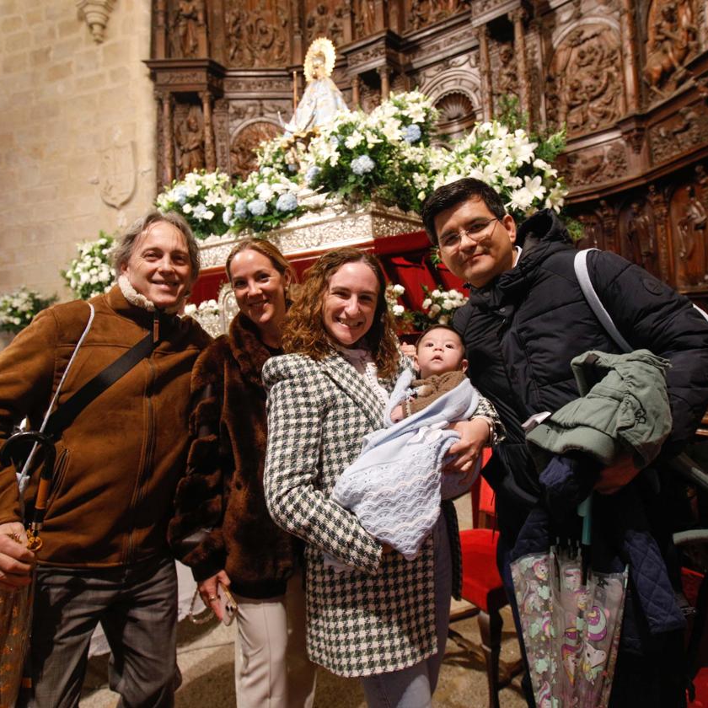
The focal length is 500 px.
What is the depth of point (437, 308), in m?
3.100
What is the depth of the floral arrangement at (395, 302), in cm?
289.6
